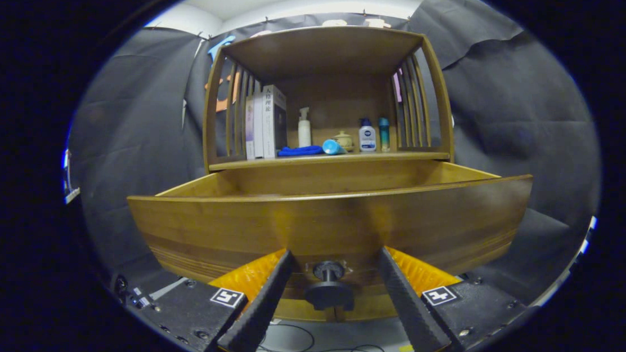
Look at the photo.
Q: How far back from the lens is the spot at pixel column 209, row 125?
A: 37.3 centimetres
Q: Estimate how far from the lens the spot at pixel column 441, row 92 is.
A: 29.8 centimetres
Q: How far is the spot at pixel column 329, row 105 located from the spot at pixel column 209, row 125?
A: 46.0 centimetres
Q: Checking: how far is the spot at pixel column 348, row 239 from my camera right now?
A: 13.4 centimetres
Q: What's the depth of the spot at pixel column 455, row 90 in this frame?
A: 67.6 centimetres
